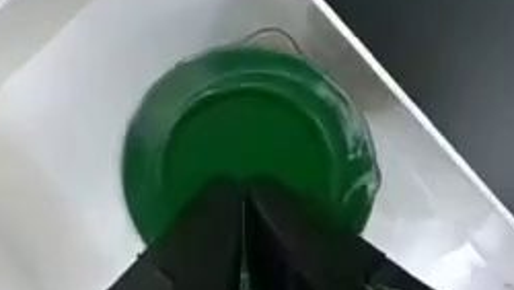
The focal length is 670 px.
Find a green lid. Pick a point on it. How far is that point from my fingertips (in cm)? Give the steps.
Where the fingertips would meet: pixel (242, 200), depth ≈ 11.0 cm
Green lid: pixel (245, 116), depth ≈ 11.2 cm
Ahead = object depth − fingertip depth = 11.2 − 11.0 = 0.2 cm
Right of the fingertips ≈ 0.1 cm
Down from the fingertips ≈ -1.4 cm
Total distance = √(ahead² + right² + down²) = √(0.2² + 0.1² + (-1.4)²) = 1.4 cm
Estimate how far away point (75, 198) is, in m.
0.23
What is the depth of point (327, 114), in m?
0.11
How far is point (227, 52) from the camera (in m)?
0.12
